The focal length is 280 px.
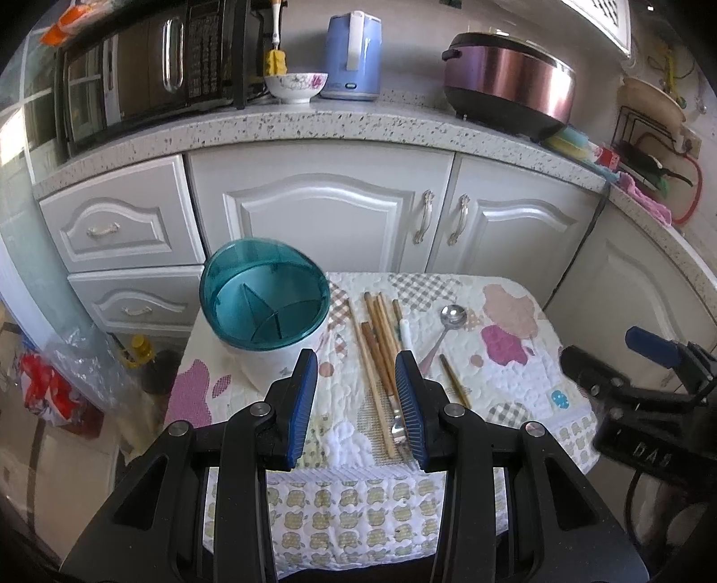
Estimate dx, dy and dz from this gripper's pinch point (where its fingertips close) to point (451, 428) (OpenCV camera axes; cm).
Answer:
(2.8, 0.5, -6.0)

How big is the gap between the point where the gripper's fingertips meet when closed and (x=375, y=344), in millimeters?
226

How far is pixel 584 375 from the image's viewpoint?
104 millimetres

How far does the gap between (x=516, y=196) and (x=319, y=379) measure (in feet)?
1.557

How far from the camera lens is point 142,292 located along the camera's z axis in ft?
1.567

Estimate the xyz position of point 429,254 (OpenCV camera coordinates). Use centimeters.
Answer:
(15.0, -7.8, 53.2)

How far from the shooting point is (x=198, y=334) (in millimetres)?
344

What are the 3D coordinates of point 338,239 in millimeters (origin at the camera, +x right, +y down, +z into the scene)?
(-29, -97, 489)

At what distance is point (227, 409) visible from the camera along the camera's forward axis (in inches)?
10.67

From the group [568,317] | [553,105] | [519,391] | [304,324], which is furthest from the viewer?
[568,317]

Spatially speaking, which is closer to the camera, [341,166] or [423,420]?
[423,420]

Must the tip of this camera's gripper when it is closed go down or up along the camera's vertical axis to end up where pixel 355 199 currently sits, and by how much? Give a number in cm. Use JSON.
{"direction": "up", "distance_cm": 19.0}

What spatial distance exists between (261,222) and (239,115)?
19.1 cm

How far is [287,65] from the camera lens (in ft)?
1.884

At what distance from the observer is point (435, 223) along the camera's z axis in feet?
1.582

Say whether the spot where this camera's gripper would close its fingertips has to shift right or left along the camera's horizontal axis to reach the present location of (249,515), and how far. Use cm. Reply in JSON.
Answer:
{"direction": "left", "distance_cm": 2.2}

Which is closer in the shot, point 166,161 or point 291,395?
point 291,395

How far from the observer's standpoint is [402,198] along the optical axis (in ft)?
1.461

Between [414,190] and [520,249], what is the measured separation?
30.1 centimetres

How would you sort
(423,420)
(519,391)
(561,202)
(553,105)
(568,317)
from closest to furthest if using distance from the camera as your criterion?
(423,420) → (519,391) → (553,105) → (561,202) → (568,317)

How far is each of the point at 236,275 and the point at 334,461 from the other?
0.709 feet

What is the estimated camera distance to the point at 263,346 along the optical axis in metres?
0.207

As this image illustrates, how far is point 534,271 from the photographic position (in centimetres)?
58.5

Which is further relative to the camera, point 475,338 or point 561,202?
point 561,202

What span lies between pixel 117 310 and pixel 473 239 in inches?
33.30

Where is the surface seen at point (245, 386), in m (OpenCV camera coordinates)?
(-0.128, 0.110, 0.296)

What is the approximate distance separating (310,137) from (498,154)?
0.300 m
